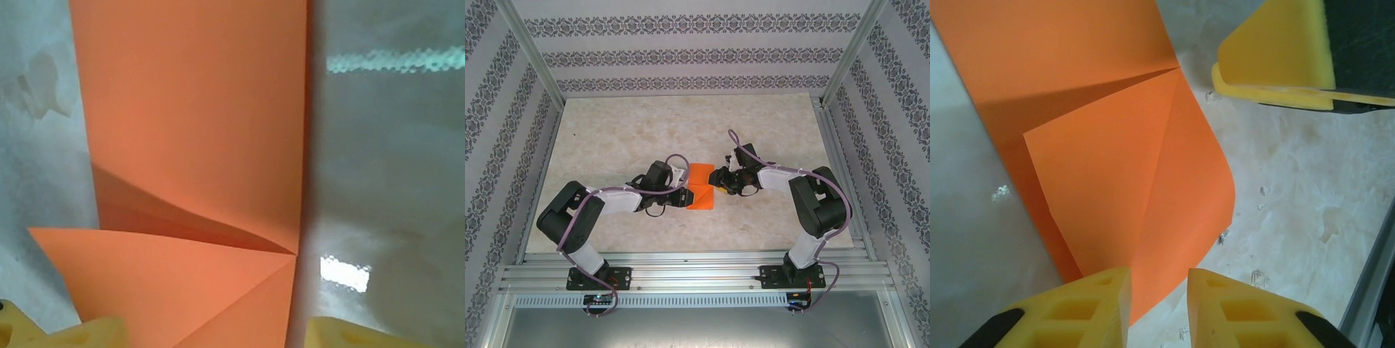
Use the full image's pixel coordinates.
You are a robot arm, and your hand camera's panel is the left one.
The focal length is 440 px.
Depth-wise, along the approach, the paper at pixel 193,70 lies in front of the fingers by 50 mm.
